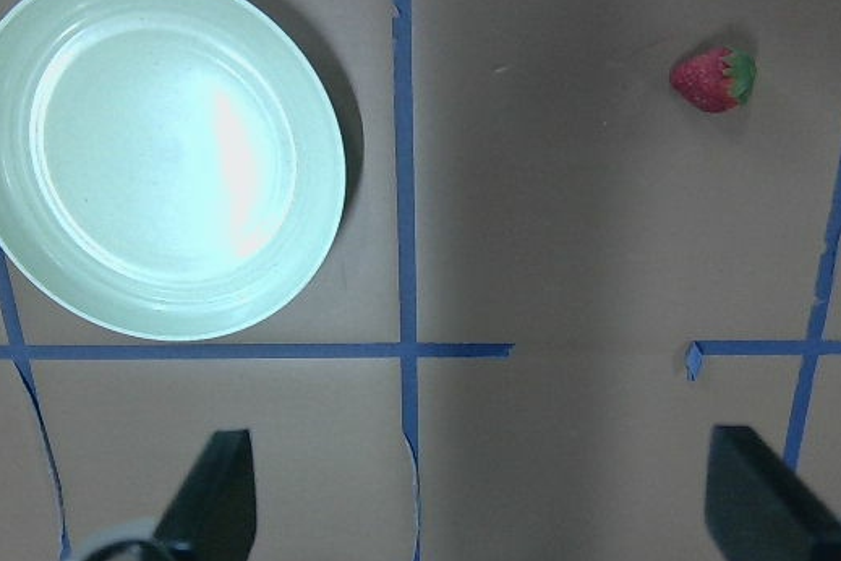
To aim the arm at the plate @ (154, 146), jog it 16.3 cm to the left and 4.7 cm up.
